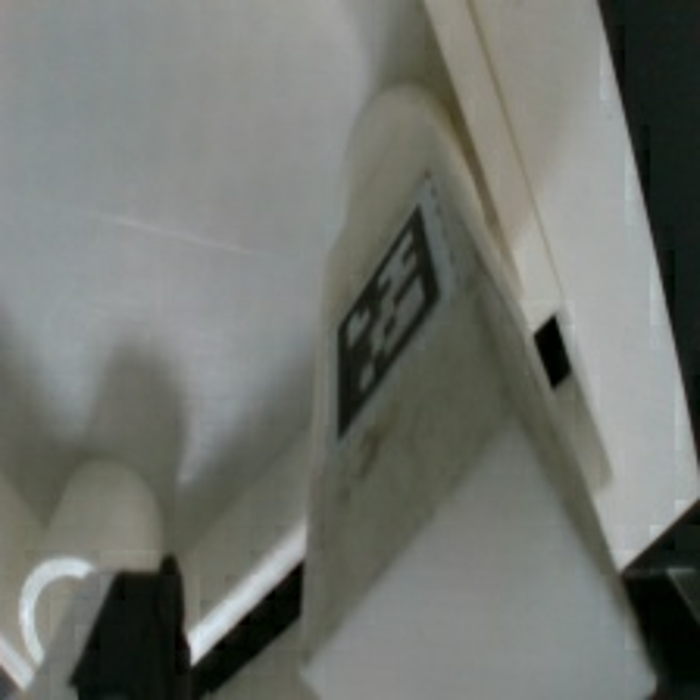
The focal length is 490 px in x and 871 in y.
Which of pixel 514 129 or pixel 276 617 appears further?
pixel 276 617

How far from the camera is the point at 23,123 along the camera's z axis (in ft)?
0.42

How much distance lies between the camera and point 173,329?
0.15m

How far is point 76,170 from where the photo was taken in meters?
0.13

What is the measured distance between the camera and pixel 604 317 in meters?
0.12

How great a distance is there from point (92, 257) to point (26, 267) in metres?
0.02

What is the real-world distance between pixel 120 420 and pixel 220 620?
4.8cm

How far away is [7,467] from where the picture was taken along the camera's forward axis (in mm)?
159

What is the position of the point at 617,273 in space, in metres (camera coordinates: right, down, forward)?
(0.061, -0.009, 0.116)

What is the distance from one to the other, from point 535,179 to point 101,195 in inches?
4.42

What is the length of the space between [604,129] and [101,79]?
0.12 metres

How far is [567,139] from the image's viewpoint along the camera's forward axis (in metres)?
0.11

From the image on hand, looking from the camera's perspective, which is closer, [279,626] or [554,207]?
[554,207]

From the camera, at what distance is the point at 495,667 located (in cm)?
6.1

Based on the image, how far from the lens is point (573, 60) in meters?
0.10

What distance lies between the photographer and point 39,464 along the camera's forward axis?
15.9 cm

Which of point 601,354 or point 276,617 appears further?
point 276,617

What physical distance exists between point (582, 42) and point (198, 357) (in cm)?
11.1

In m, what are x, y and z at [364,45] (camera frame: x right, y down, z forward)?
(0.002, -0.042, 0.123)

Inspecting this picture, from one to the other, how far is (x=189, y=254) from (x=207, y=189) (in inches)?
0.50

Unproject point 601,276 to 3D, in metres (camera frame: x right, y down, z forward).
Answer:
(0.058, -0.009, 0.116)
